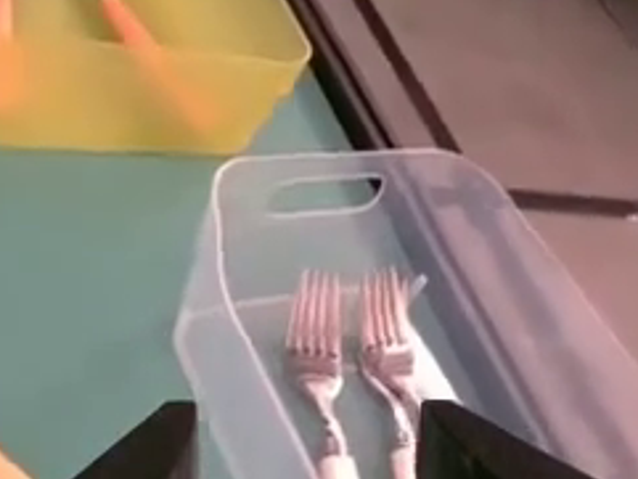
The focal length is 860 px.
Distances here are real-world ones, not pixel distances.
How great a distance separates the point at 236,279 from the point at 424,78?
7.054 ft

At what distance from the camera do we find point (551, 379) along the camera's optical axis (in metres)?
0.370

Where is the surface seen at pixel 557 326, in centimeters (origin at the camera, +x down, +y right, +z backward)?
(3.7, 9.9, -36.8)

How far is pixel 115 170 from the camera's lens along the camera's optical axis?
1.332 ft

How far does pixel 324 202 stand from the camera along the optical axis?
14.36 inches

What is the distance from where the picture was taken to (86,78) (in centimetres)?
36.4

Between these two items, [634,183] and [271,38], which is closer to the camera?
[271,38]

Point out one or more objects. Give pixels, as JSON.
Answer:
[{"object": "clear tray", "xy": [517, 332]}]

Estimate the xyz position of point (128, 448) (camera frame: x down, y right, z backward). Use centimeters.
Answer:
(2.2, -2.0, -8.6)

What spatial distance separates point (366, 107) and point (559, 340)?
0.641 ft

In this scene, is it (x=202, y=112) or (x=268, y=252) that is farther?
(x=202, y=112)

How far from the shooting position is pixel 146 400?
0.326m

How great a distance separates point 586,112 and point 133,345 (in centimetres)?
253.9

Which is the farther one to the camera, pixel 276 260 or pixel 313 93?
pixel 313 93

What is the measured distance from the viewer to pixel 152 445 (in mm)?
88

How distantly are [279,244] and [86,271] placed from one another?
8.2 cm

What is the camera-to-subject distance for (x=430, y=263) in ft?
1.361

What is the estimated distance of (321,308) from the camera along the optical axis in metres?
0.379
